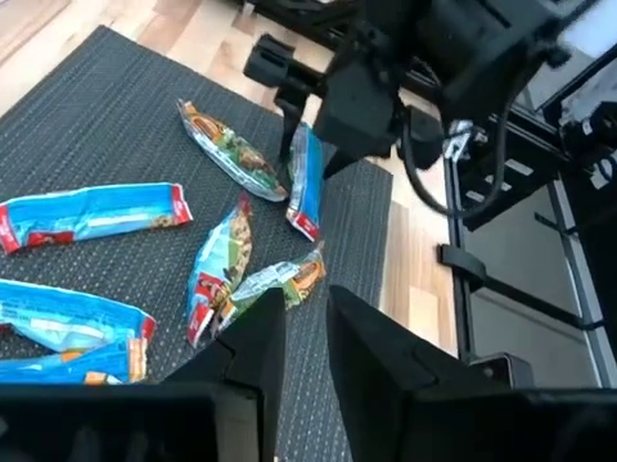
Question: What is the true 3D distance from the spot at x=135, y=293 to the spot at x=535, y=232 in centimeters?
Answer: 229.5cm.

Question: At what distance from the camera does the spot at x=135, y=293 appear in centimeters?
Answer: 29.3cm.

Question: Work out how far the spot at x=390, y=249 is from the camera's viewpoint. In centimeters, please.
Answer: 43.6cm.

Question: What's the additional depth of the spot at x=535, y=232 compared with the spot at x=157, y=154 in centimeters?
Answer: 184.1cm.

